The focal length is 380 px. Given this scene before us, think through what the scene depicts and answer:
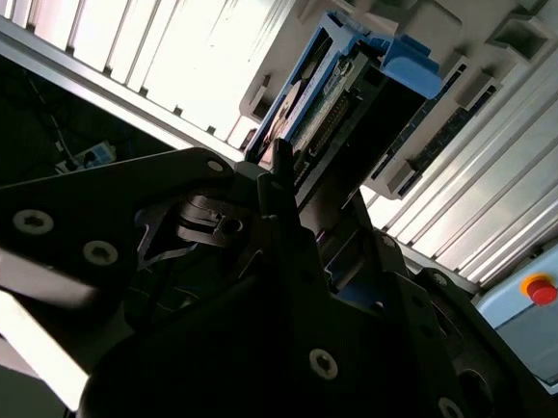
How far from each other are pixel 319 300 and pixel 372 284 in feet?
0.112

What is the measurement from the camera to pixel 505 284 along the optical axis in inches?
18.34

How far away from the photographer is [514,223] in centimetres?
45.6

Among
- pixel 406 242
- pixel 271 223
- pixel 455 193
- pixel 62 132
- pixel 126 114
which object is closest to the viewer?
pixel 271 223

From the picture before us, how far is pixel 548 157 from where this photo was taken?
41.2cm

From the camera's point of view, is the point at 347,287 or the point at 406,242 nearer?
the point at 347,287

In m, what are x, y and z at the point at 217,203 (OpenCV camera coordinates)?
(-0.017, -0.001, 0.107)

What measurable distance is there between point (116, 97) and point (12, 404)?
158.3 cm

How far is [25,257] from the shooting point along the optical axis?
63 mm

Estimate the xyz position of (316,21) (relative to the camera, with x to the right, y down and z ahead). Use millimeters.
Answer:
(34, -171, 346)

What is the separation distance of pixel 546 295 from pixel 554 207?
0.102m

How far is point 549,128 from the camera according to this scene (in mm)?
397

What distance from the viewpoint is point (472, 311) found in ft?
0.374

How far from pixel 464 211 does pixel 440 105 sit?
0.141 meters

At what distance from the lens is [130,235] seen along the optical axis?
7.7 cm

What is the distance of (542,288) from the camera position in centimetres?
43.7

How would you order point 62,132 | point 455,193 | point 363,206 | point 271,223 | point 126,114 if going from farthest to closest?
point 62,132
point 455,193
point 126,114
point 363,206
point 271,223

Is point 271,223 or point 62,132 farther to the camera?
point 62,132

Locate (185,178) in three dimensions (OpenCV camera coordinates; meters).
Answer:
(-0.025, -0.008, 0.100)

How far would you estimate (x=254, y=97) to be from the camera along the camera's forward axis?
0.383 metres

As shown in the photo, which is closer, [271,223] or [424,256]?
[271,223]
